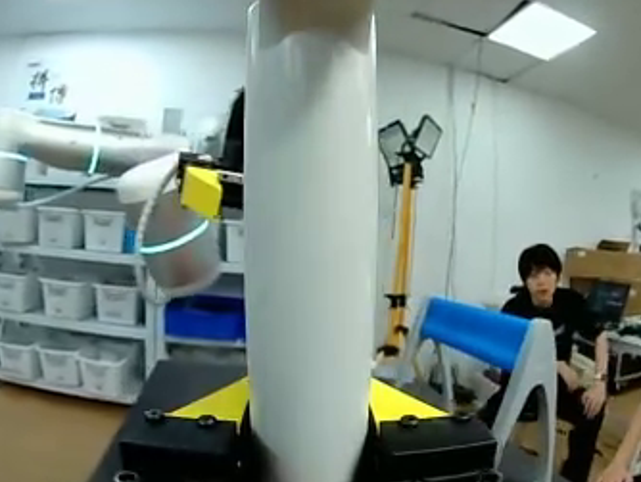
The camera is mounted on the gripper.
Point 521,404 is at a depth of 41 cm.
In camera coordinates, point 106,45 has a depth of 251 cm.
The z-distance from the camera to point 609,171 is 340 cm.
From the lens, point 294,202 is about 7 cm away.
